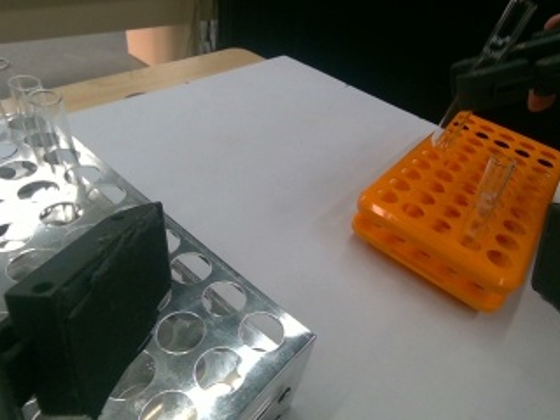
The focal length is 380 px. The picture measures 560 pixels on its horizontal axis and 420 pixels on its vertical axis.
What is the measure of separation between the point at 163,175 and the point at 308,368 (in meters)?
0.211

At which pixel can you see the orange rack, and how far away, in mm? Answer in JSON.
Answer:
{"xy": [455, 210], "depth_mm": 286}

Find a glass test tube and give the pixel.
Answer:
(504,35)

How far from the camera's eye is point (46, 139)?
242 mm

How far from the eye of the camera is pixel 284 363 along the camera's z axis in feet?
0.500

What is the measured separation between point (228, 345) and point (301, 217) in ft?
0.604

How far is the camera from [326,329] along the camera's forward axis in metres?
0.248

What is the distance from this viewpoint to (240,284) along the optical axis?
0.178 metres

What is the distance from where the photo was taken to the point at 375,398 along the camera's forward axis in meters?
0.217

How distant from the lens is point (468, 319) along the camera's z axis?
0.267 metres

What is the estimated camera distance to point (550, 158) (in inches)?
14.81

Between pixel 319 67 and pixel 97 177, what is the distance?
1231 millimetres

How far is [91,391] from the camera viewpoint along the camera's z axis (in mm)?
66

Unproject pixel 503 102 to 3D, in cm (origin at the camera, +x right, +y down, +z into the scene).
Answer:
(13.7, -6.6, 22.1)

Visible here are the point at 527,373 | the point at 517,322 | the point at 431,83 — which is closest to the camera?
the point at 527,373

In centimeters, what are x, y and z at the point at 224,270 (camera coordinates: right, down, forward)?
(-2.6, 2.9, 18.4)

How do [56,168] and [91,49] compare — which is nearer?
[56,168]

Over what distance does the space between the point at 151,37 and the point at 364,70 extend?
48.97 inches

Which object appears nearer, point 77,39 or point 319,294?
point 319,294
